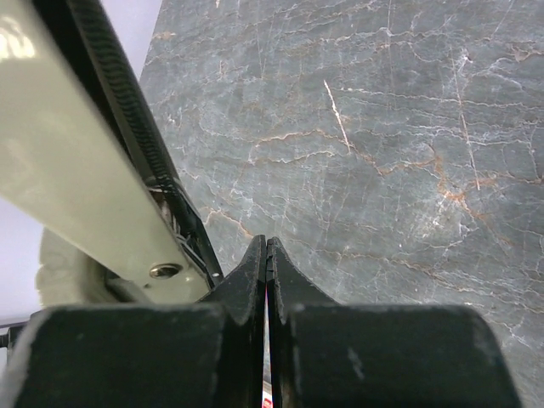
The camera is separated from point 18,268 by 0.618 m.
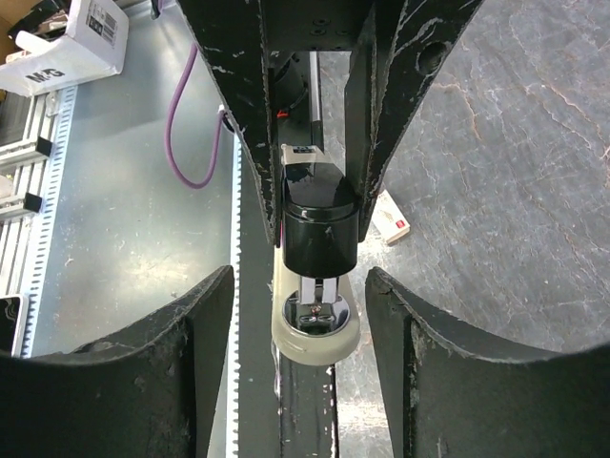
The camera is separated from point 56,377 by 0.044 m.
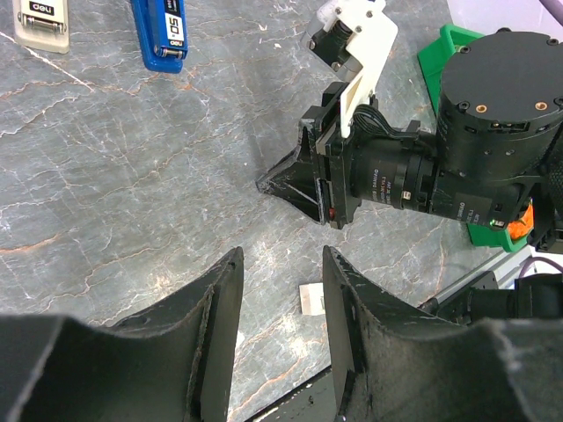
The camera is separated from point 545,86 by 0.145 m.
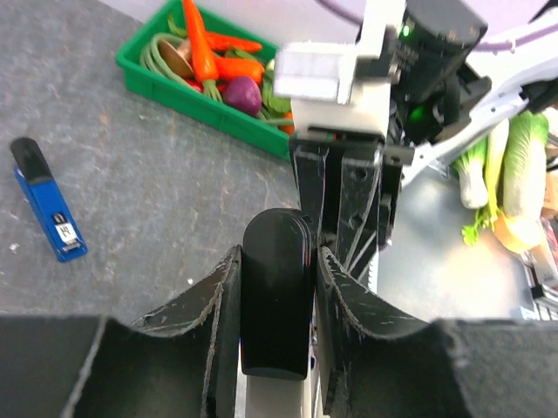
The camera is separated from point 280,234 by 0.123 m.
